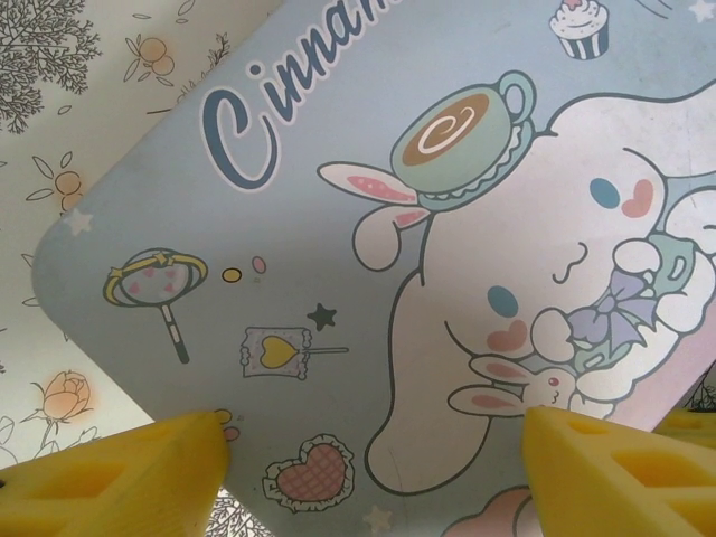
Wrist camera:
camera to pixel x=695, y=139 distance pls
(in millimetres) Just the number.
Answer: 98
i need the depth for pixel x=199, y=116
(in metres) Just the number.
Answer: 0.097
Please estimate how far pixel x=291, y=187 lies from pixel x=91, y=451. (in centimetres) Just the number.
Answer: 6.2
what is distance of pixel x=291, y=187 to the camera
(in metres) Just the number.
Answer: 0.097
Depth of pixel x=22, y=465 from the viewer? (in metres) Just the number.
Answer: 0.069
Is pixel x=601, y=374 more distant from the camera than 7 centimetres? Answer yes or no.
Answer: yes
